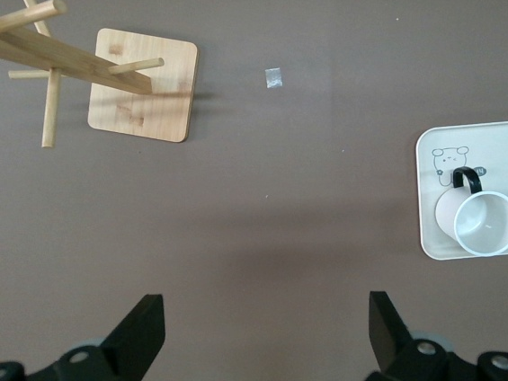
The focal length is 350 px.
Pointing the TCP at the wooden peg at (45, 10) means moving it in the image up.
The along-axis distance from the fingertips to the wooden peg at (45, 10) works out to 0.084m.
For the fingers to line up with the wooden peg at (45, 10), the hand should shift 0.156m left.
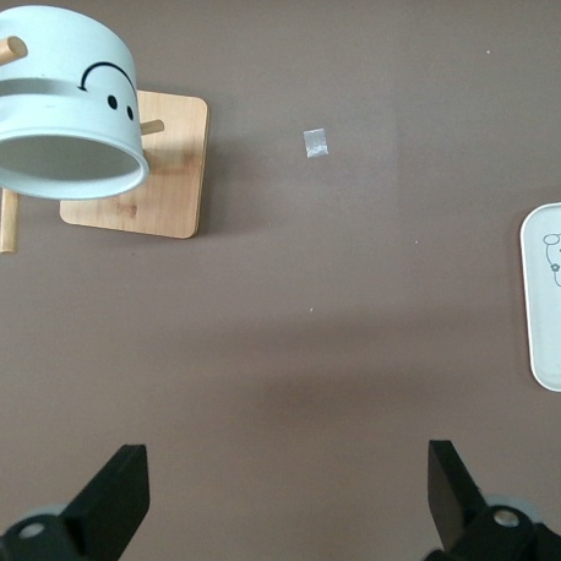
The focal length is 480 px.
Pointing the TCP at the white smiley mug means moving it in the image up.
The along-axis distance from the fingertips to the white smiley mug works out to 0.107m.
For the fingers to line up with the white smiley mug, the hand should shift 0.135m left.
